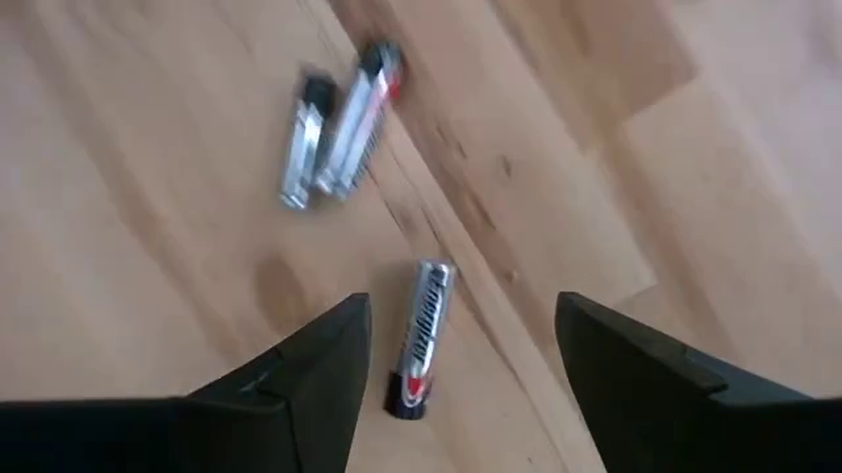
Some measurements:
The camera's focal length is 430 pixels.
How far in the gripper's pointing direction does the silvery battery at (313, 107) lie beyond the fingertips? Around 2.0 in.
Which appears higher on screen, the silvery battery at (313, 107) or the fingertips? The silvery battery at (313, 107).
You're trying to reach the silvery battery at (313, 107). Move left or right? Left.
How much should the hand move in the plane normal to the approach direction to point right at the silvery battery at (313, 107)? Left 1.9 in, then up 1.8 in.
